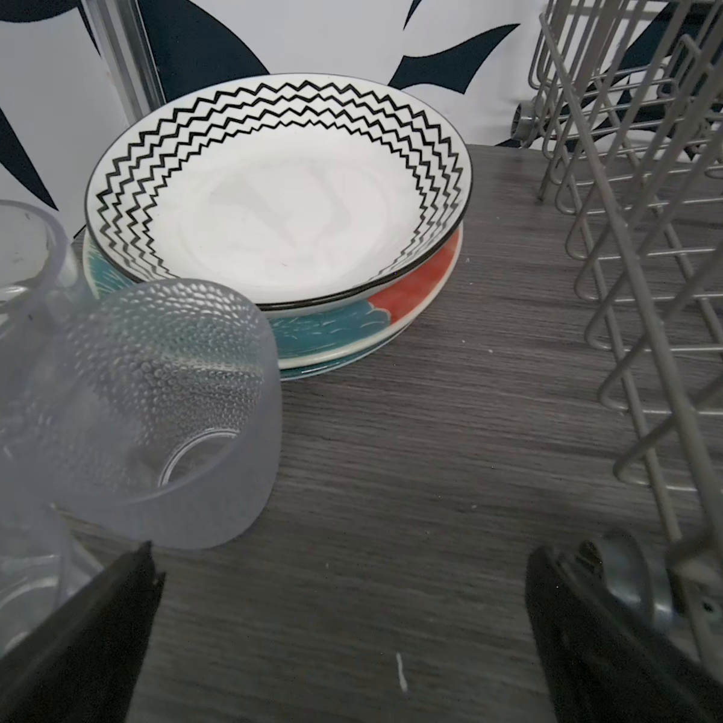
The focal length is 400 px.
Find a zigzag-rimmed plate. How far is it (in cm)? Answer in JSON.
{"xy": [284, 187], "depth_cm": 26.8}
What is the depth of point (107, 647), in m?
0.081
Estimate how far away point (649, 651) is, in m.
0.060
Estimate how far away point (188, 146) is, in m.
0.262
